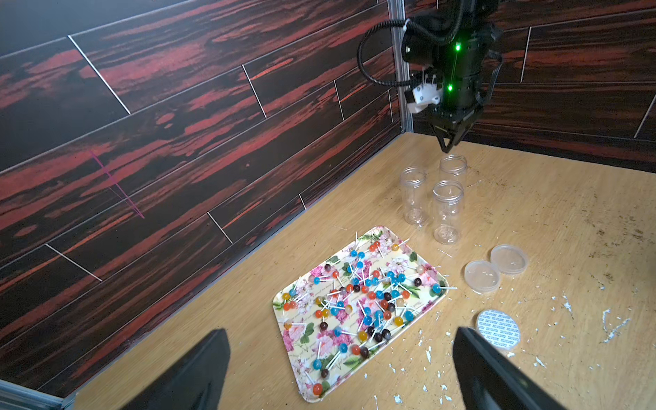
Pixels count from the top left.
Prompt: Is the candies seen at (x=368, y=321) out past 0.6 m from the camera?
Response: no

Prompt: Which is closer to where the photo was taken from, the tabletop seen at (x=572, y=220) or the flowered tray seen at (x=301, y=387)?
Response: the flowered tray

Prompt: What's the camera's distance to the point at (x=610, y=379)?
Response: 0.266 m

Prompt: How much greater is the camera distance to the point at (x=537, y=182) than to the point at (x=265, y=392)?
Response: 0.133 m

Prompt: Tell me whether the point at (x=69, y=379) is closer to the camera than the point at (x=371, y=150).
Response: yes

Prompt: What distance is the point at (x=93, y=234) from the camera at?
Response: 0.446 m

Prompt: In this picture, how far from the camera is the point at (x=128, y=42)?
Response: 0.399 m

